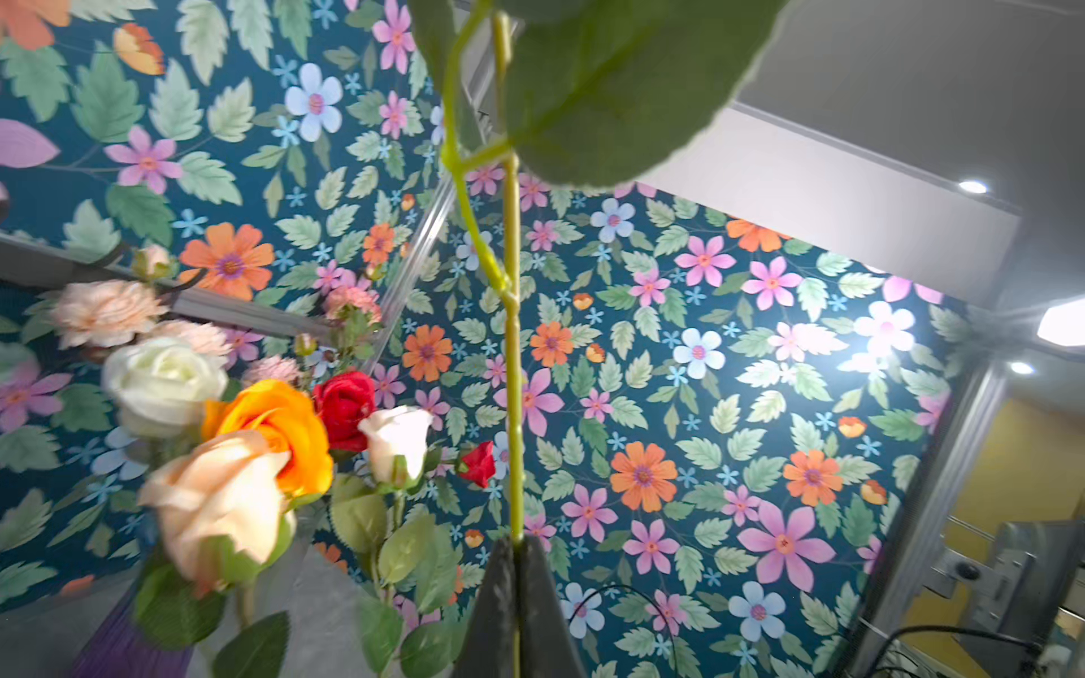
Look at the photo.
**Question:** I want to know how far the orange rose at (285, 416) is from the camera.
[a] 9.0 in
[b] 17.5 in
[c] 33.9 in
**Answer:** [a] 9.0 in

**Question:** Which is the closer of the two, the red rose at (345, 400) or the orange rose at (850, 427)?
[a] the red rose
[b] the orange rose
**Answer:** [a] the red rose

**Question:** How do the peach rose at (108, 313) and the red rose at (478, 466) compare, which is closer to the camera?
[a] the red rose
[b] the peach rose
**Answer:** [b] the peach rose

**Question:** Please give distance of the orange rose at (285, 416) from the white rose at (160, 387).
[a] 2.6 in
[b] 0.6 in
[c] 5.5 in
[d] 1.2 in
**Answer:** [a] 2.6 in

